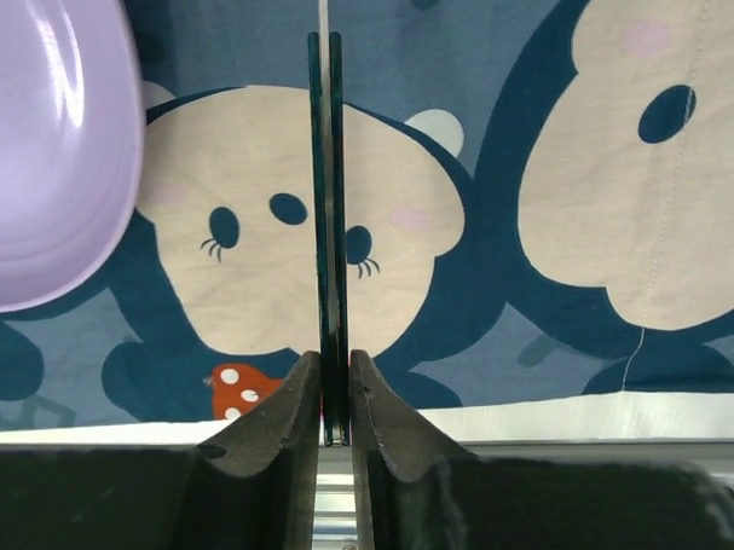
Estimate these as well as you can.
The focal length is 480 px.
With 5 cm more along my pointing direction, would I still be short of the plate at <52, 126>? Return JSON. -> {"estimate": true}
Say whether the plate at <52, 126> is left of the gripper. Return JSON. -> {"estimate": true}
